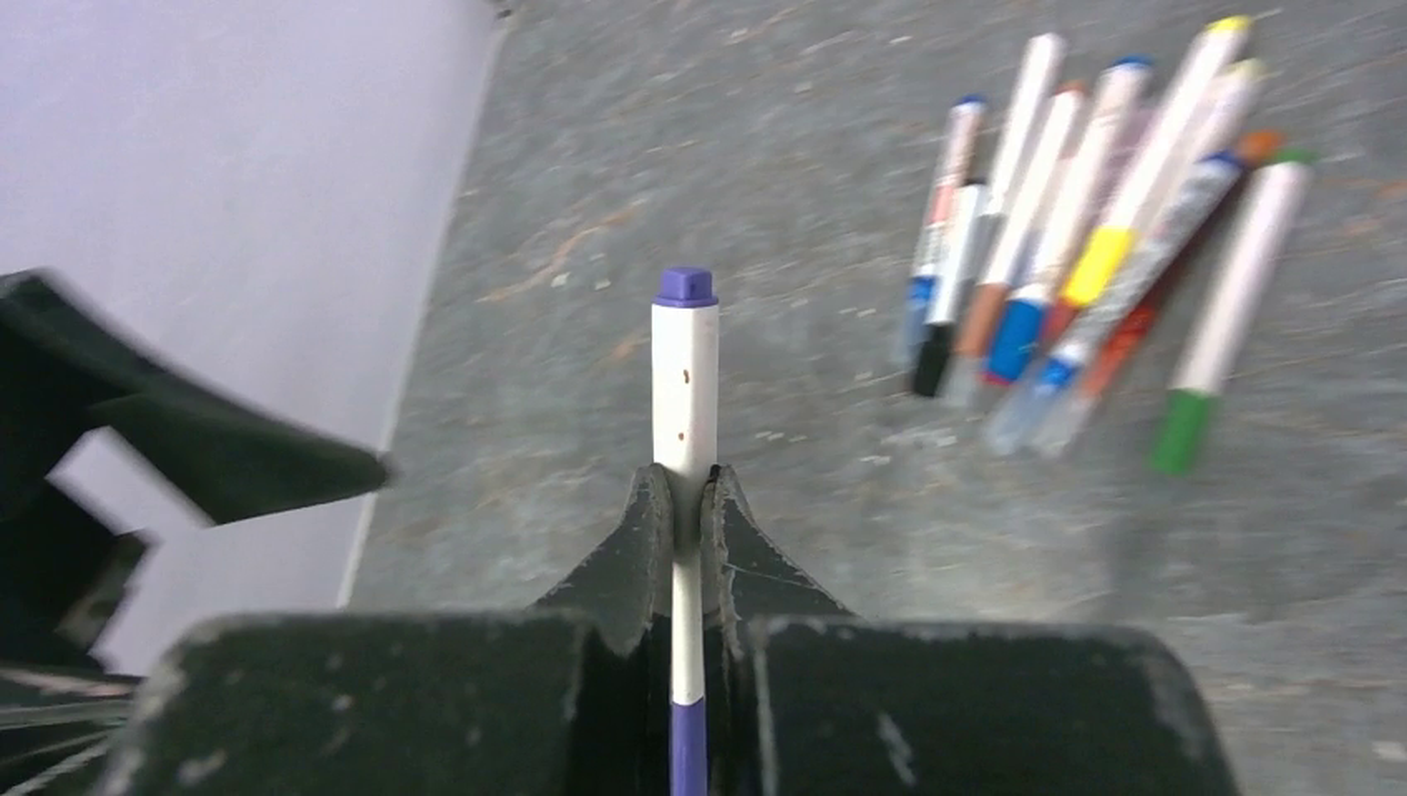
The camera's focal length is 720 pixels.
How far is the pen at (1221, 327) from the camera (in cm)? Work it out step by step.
Real span ≈ 12.5 cm
Edges: (1163, 470), (1293, 152)
Span in the image = √((1293 - 1163)² + (470 - 152)²) = 344 px
Distance = focal length × real span / span in the image = 720 × 12.5 / 344 = 26.2 cm
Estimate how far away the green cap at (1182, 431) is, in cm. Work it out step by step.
Real span ≈ 3.0 cm
Edges: (1171, 472), (1193, 392)
Span in the image = √((1193 - 1171)² + (472 - 392)²) = 83 px
Distance = focal length × real span / span in the image = 720 × 3.0 / 83 = 26.0 cm
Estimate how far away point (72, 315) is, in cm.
21.7
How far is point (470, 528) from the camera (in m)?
0.52
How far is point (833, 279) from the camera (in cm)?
37.2
